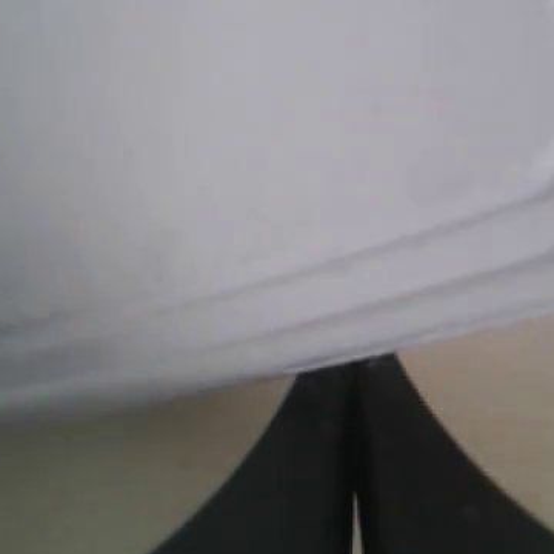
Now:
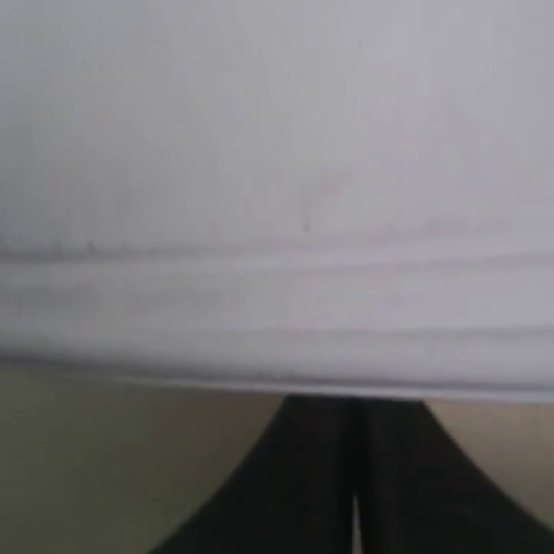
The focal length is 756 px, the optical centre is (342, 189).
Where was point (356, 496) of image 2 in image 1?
on the gripper
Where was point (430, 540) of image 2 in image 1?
on the gripper
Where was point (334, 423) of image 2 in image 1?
on the gripper
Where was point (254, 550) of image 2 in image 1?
on the gripper
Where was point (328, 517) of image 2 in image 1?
on the gripper
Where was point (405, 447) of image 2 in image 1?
on the gripper
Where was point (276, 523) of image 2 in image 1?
on the gripper
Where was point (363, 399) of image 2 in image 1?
on the gripper
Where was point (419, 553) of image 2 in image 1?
on the gripper
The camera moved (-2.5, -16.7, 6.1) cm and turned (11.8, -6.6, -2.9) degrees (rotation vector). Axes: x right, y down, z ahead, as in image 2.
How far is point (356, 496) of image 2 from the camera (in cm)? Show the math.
In image 1: it moves with the camera, so can't triangulate
Estimated depth ≈ 10.3 cm
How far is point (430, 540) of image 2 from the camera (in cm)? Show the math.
In image 1: it moves with the camera, so can't triangulate
Estimated depth ≈ 6.7 cm
